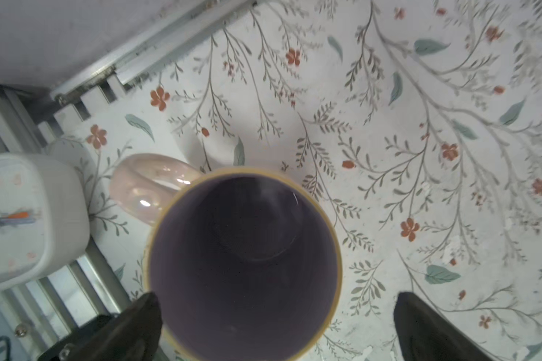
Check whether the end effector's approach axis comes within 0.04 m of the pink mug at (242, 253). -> No.
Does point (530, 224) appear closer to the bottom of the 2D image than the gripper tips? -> No.
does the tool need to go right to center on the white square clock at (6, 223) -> No.
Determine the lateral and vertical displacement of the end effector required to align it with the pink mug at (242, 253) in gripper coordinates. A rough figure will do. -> Left 0.04 m, down 0.08 m.
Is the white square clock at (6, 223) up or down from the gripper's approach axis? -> Down.
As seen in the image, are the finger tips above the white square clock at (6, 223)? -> No.
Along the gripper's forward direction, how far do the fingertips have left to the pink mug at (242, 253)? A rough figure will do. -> 0.10 m.
